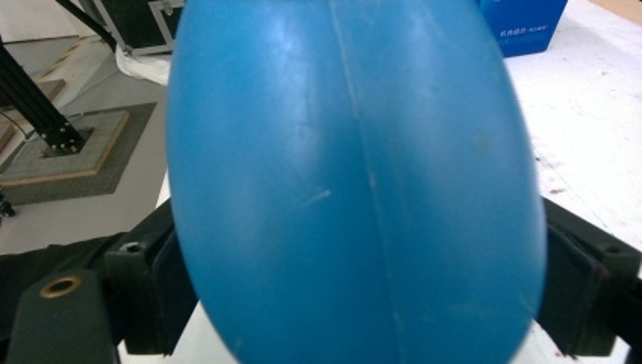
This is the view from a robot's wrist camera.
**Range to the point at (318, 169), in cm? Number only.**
4.4

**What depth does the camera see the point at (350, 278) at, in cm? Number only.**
4.5

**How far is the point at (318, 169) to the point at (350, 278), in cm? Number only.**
1.6

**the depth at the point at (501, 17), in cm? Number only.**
31.2

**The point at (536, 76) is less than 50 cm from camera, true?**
Yes

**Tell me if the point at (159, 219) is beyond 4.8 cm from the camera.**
Yes

